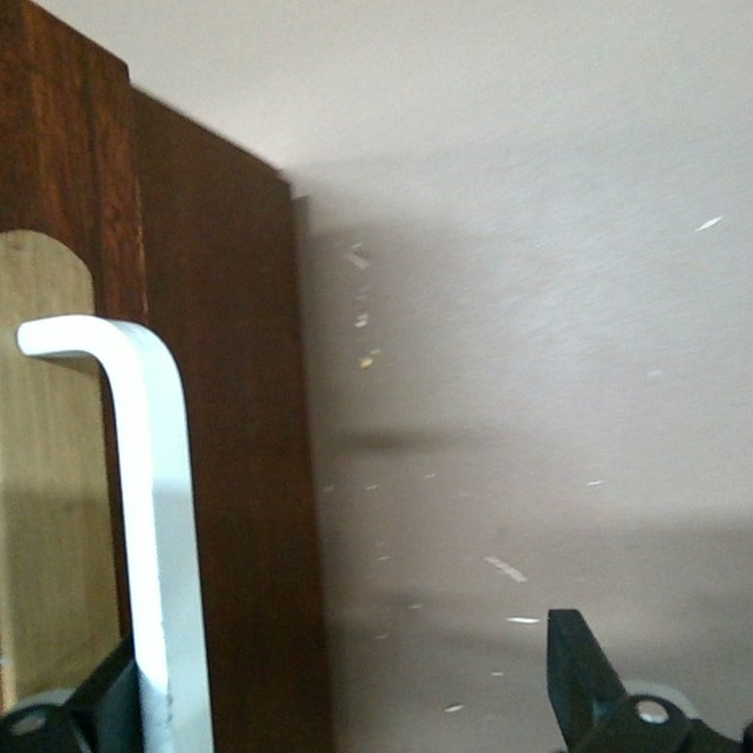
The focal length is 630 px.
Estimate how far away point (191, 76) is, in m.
0.311
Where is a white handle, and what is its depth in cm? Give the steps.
Pixel: (137, 361)
Endpoints: (85, 316), (212, 738)
Span in the image = sqrt((212 - 85)^2 + (738 - 316)^2) = 441 px
Real span ≈ 8.9 cm
Depth = focal length * real span / span in the image = 630 * 8.9 / 441 = 12.7 cm
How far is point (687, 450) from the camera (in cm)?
22.0
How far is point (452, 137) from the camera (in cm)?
25.4
